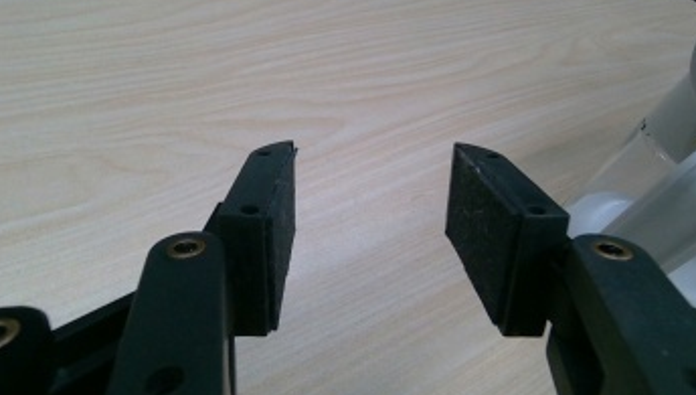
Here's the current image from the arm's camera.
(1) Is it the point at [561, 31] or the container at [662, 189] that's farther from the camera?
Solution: point at [561, 31]
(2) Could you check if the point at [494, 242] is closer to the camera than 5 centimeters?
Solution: no
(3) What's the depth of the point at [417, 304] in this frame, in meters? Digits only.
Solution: 0.176
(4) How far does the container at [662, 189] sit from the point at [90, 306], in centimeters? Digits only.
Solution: 18.7
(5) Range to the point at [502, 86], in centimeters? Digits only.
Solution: 29.3
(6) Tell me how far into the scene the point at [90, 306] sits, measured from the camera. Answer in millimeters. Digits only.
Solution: 148
